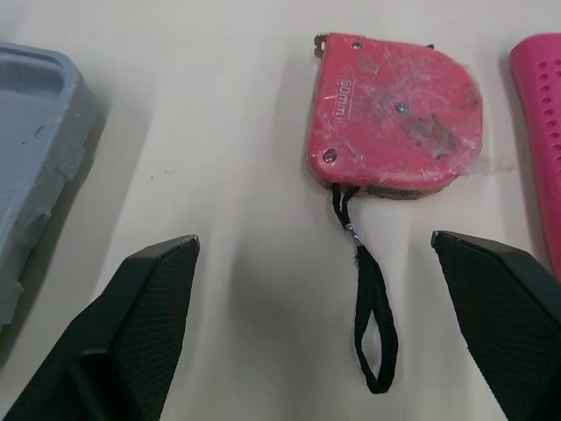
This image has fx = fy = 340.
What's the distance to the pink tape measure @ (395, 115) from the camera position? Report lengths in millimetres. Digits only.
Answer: 119
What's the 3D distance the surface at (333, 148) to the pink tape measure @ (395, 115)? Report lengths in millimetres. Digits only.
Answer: 25
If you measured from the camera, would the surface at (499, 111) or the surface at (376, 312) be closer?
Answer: surface at (376, 312)
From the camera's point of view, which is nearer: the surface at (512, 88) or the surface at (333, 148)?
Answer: surface at (333, 148)
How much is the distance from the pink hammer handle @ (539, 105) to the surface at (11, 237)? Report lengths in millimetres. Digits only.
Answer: 183
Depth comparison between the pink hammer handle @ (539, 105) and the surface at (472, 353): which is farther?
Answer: pink hammer handle @ (539, 105)
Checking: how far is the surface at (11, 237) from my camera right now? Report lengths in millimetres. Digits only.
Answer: 97
